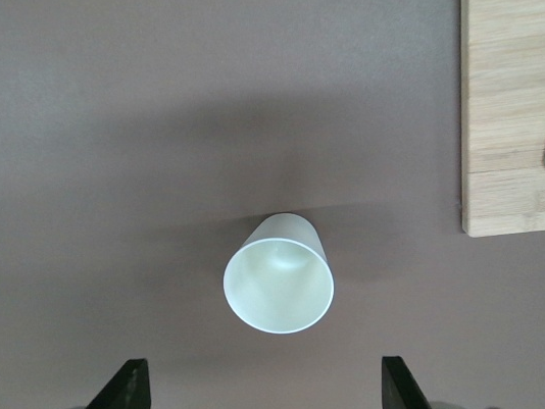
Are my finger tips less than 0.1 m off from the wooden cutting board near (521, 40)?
Nope
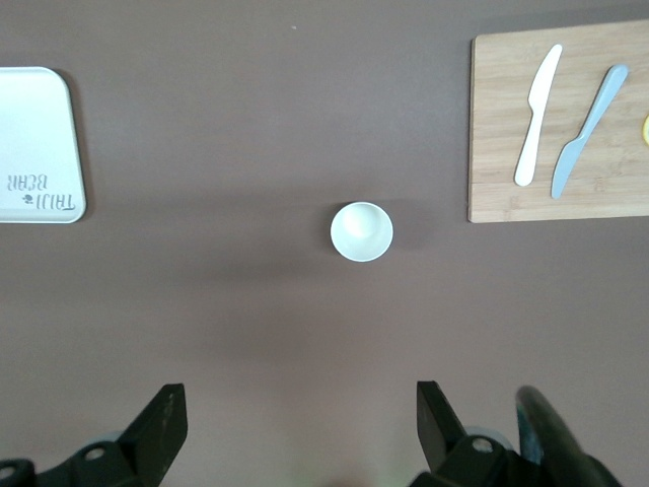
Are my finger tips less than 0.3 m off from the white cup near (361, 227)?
Nope
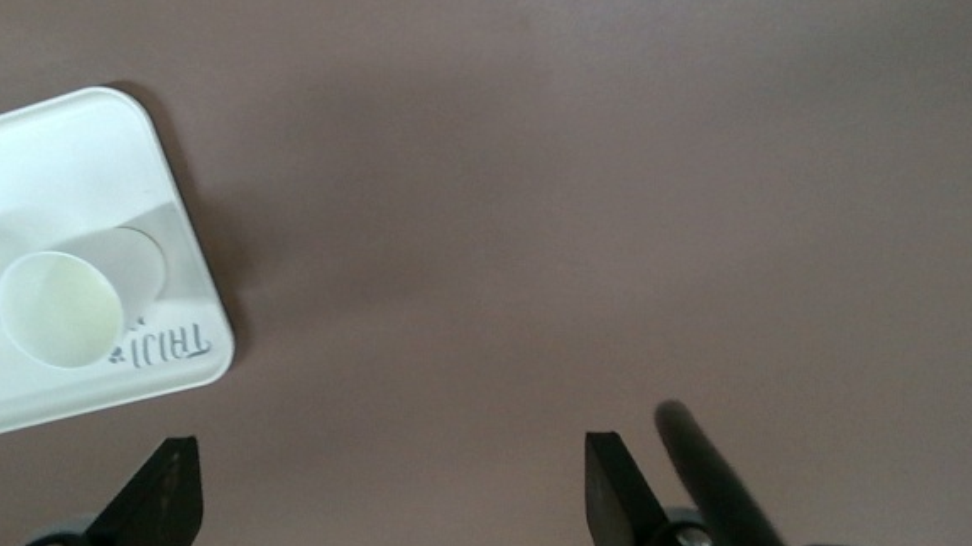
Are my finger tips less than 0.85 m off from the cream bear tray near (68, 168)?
Yep
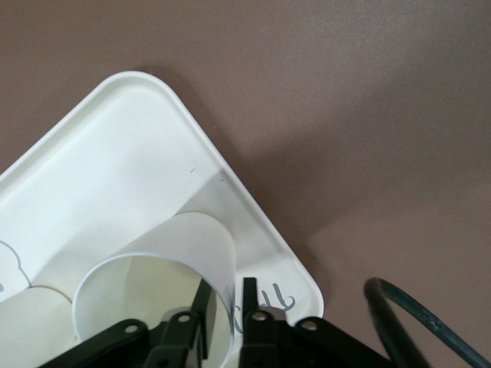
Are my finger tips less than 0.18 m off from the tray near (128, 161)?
Yep
